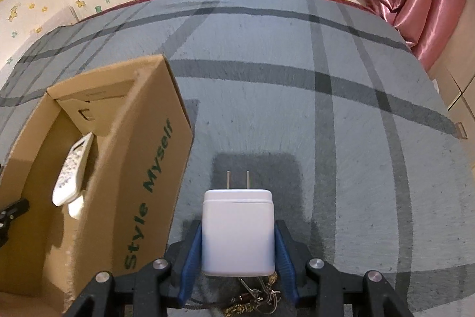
Which way should I push the white charger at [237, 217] to get it closer to the white remote control: left or right, from the camera's view?
Left.

If a radar at the camera scanned the scene, which of the white charger or the white remote control would give the longer echo delay?
The white remote control.

In the camera image, is it false that the white remote control isn't on the white charger's right?
No.

If two balls were rolled at equal speed straight from the camera, one to the white remote control and one to the white charger, which object would be hit first, the white charger or the white remote control?
The white charger.

